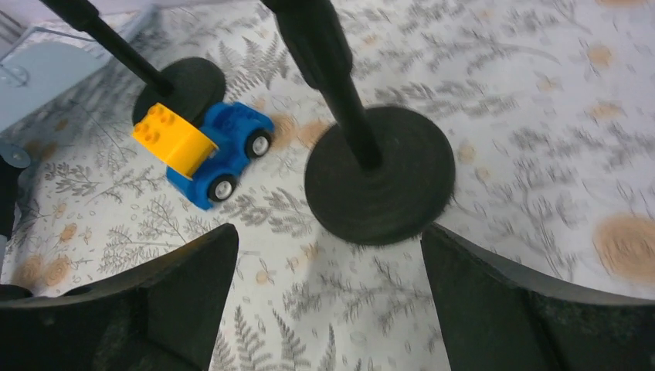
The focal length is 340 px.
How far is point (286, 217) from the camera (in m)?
0.260
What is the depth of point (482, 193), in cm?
22.0
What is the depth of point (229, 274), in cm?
13.9
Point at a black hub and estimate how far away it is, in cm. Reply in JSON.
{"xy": [374, 206], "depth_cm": 22.4}
